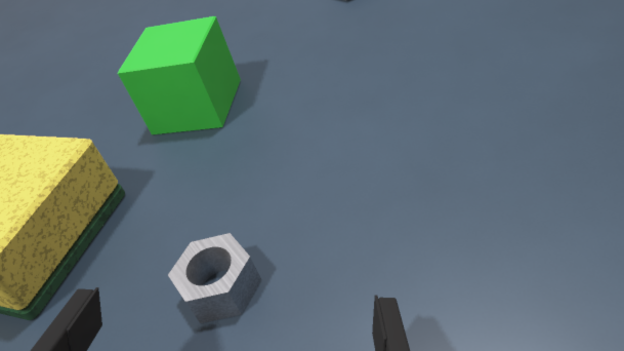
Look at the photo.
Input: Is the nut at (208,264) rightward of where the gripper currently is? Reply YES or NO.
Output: NO.
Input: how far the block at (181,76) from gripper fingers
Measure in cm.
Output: I estimate 13.1 centimetres.
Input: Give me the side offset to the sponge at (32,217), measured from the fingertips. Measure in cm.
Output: Roughly 8.2 centimetres left for the sponge at (32,217).
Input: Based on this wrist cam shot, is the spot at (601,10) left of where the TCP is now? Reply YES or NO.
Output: NO.
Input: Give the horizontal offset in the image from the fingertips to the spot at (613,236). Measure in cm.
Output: I'd say 11.5 centimetres right.
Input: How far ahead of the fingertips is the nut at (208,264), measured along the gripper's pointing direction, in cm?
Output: The nut at (208,264): 4.5 centimetres.
